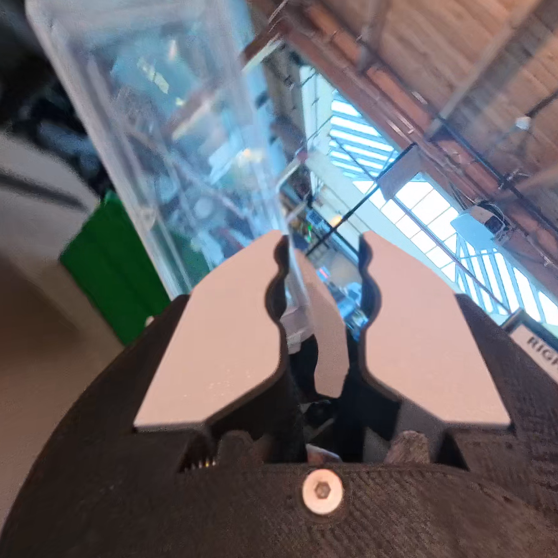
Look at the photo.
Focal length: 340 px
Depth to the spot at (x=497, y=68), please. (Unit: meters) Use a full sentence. The camera is separated from the spot at (x=497, y=68) by 2.72 m.
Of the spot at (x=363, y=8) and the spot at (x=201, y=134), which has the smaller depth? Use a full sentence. Measured from the camera, the closer of the spot at (x=363, y=8) and the spot at (x=201, y=134) is the spot at (x=201, y=134).
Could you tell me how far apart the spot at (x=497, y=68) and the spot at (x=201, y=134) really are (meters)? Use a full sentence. distance from the spot at (x=497, y=68) to the spot at (x=201, y=134) is roughly 3.78 m
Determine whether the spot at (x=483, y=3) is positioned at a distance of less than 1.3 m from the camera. no
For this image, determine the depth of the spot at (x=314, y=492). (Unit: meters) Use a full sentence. In camera coordinates, the spot at (x=314, y=492) has a depth of 0.05 m.
